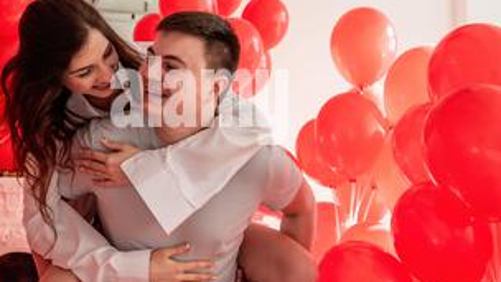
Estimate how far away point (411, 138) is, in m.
1.850
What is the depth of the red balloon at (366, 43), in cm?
254.5
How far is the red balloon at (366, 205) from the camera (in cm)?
258.8
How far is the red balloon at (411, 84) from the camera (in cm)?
222.1
